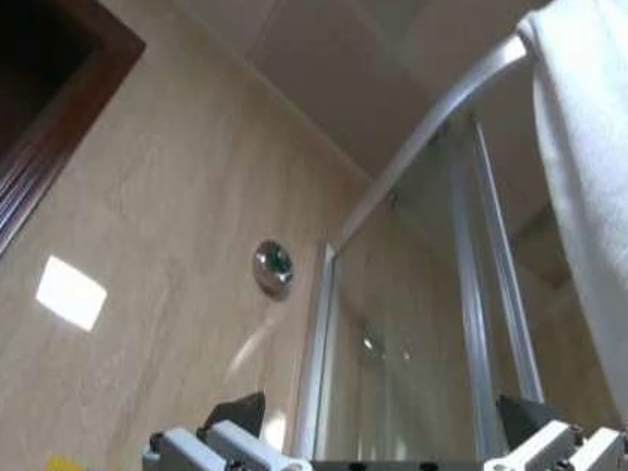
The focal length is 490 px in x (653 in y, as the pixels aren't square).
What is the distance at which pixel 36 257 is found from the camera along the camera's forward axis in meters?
0.766

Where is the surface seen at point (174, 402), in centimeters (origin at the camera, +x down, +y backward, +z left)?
(19.5, -77.5, 21.4)

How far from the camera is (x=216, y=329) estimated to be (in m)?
0.894

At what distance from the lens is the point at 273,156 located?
1.244 metres

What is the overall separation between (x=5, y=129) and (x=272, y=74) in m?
0.639

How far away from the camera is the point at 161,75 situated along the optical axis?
3.698ft

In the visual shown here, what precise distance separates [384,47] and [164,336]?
78.9 cm

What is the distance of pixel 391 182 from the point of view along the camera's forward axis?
1035 millimetres

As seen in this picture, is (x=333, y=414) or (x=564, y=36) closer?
(x=564, y=36)

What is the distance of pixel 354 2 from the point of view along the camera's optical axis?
121.9cm

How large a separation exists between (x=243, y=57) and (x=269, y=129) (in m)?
0.173

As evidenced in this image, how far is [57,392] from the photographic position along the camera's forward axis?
0.687m

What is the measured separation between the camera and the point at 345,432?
910 millimetres

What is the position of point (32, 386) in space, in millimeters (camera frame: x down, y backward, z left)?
(150, -674, 370)

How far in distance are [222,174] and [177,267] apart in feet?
0.806

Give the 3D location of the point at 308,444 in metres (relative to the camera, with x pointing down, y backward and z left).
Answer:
(0.276, -0.859, 0.009)

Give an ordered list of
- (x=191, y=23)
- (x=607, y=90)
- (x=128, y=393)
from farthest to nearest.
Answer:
(x=191, y=23), (x=128, y=393), (x=607, y=90)

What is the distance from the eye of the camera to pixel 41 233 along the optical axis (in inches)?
30.98

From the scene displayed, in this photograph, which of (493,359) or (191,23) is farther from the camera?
(191,23)

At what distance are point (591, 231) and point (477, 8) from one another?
81.6cm

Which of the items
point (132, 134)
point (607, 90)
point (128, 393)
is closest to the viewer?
point (607, 90)

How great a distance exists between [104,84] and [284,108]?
19.54 inches
